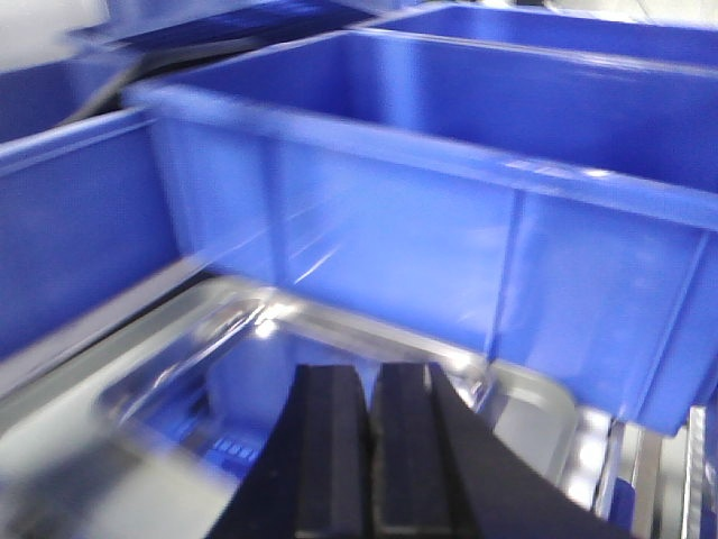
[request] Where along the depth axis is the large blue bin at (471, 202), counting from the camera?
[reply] I'd say 0.357 metres.
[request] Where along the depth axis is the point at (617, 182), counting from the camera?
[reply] I'd say 0.299 metres.
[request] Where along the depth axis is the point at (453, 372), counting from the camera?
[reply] I'd say 0.407 metres.
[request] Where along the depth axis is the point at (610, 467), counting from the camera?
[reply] I'd say 0.355 metres.
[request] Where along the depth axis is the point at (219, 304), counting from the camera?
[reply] I'd say 0.489 metres.
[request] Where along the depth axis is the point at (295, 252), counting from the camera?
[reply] I'd say 0.461 metres.
